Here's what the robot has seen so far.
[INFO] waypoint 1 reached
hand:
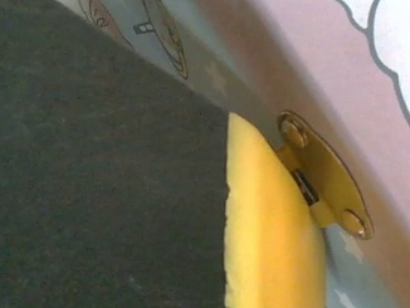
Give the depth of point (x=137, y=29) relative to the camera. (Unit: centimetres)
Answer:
11 cm
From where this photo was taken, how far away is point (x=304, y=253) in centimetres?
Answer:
7 cm
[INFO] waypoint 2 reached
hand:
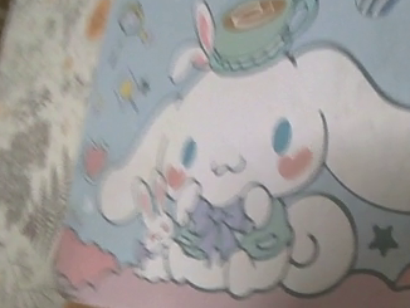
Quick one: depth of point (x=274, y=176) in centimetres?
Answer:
11 cm
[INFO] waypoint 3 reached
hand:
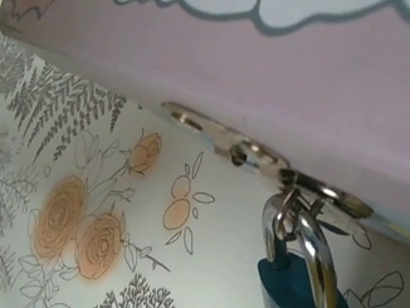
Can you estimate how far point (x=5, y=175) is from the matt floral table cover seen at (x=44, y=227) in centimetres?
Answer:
7 cm
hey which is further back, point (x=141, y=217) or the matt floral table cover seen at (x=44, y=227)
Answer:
The matt floral table cover seen at (x=44, y=227)
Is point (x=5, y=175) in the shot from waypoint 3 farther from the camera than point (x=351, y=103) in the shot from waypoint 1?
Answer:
Yes
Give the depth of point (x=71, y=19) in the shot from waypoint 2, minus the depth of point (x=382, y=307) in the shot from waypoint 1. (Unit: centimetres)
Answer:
40 cm
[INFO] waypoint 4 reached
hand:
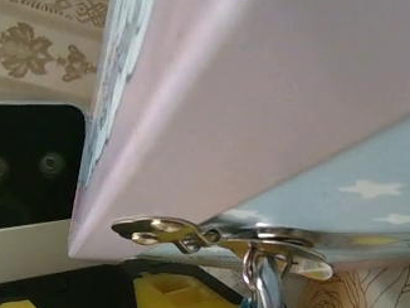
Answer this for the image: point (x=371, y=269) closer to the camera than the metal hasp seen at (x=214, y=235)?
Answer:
No
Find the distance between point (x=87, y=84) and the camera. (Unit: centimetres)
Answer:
69 cm
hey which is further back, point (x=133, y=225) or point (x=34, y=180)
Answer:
Point (x=34, y=180)
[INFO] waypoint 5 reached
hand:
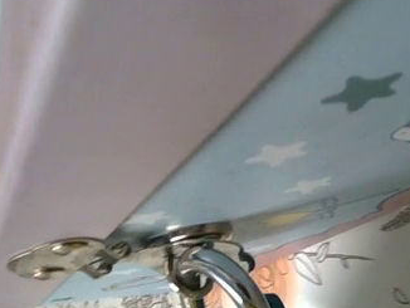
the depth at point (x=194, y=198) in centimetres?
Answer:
7 cm
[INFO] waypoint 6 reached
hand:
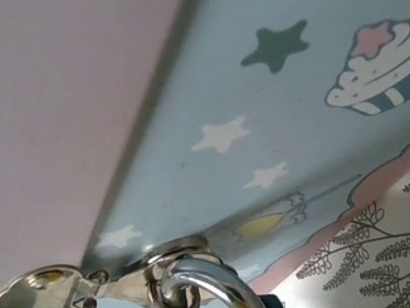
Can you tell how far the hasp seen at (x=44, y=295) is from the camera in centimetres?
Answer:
8 cm
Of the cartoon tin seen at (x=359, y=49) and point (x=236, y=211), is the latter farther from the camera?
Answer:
Yes
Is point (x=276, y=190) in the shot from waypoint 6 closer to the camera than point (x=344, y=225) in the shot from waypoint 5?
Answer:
Yes
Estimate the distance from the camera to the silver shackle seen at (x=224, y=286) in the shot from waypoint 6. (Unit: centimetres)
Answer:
8 cm
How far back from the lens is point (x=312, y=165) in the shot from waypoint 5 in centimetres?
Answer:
7 cm
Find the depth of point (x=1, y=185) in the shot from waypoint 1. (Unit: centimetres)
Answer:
4 cm
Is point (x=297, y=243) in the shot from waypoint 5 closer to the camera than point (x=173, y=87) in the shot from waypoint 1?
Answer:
No
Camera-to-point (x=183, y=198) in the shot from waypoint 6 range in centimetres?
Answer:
7 cm
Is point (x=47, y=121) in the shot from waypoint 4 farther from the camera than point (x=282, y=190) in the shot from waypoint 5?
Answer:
Yes
